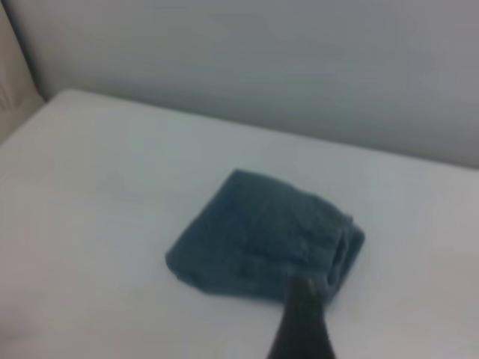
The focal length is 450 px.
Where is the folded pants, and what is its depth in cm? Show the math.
Location: (262, 239)
Opposite edges: (241, 296), (295, 188)
Span in the image = sqrt((295 - 241)**2 + (296 - 188)**2) = 121 px
Real span ~ 19.7 cm
Distance from the camera = focal length * real span / span in the image = 450 * 19.7 / 121 = 73.3 cm
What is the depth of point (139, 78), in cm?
108.4
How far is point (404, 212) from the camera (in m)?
0.764
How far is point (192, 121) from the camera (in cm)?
100.1
